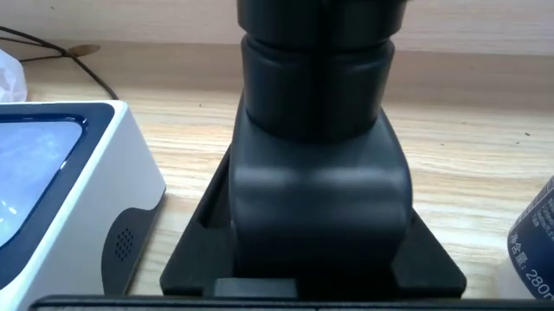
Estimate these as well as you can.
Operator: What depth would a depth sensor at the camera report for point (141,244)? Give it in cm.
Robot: 14.6 cm
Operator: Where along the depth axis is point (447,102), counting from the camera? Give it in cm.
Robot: 25.2 cm
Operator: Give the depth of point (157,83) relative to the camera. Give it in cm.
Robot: 30.6 cm
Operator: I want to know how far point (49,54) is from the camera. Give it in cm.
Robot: 38.3 cm
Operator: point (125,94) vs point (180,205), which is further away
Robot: point (125,94)
